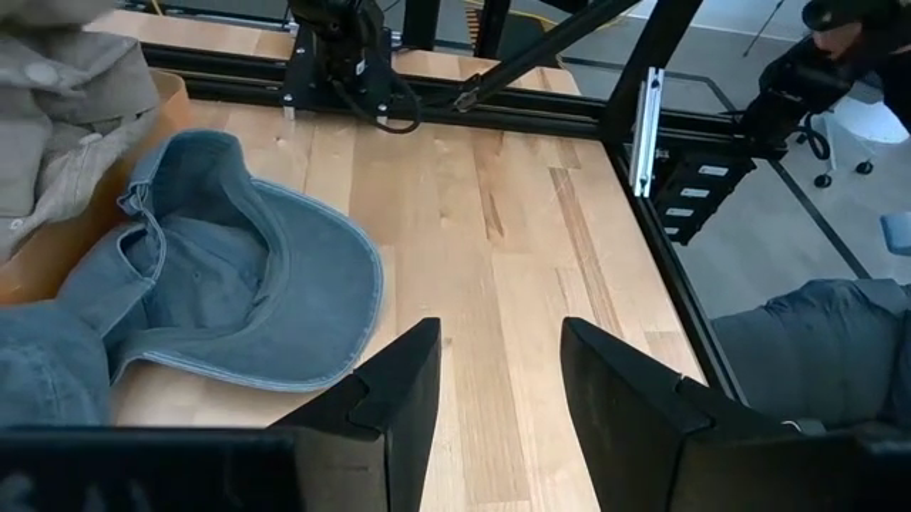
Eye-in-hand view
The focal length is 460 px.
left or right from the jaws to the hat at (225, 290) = Left
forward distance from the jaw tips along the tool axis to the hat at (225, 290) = 0.237 m
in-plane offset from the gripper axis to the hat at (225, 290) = Left 0.197 m, then down 0.091 m
